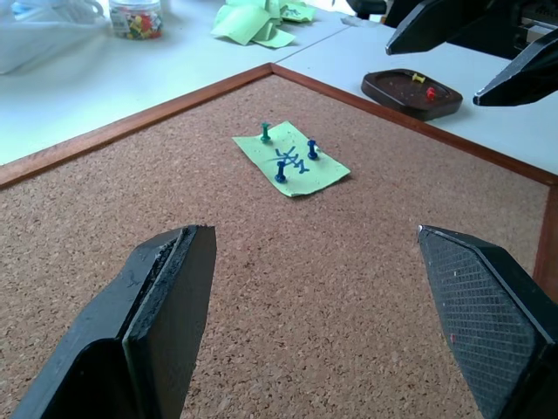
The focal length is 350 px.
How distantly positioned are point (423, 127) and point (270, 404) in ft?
0.85

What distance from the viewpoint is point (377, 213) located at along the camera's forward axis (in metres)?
0.21

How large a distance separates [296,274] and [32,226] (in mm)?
137

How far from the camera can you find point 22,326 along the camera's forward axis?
0.448 feet

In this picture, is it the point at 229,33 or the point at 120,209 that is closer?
the point at 120,209

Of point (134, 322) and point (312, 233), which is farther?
point (312, 233)

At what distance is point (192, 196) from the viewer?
0.670 feet

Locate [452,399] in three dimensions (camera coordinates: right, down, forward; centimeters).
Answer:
(6.9, 7.4, 13.5)

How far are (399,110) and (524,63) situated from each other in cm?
18.1

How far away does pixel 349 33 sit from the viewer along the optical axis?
52.7 centimetres

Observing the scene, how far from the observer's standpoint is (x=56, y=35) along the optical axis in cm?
31.5

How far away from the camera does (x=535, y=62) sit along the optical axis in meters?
0.15

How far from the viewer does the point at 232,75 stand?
352 mm

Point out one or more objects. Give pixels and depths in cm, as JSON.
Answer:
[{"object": "tray", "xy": [391, 99], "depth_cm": 33.7}]

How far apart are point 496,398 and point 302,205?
151 mm

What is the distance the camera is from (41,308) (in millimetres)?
143

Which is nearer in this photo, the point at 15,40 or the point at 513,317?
the point at 513,317

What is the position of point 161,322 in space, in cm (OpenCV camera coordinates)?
(-2.1, 2.0, 6.3)
